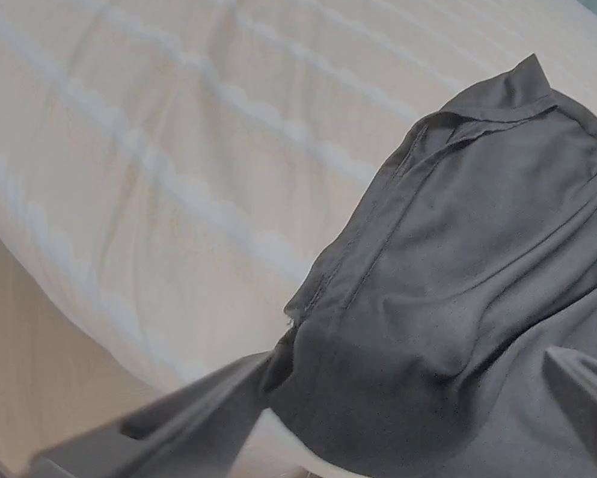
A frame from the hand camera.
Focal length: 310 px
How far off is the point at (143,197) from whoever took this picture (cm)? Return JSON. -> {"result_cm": 17.7}
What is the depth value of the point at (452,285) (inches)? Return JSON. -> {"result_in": 6.3}
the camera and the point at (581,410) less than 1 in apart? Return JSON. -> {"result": false}
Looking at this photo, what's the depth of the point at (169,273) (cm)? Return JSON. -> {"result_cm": 16.4}
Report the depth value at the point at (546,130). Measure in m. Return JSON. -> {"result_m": 0.231}
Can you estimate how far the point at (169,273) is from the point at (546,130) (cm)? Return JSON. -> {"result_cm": 33.9}
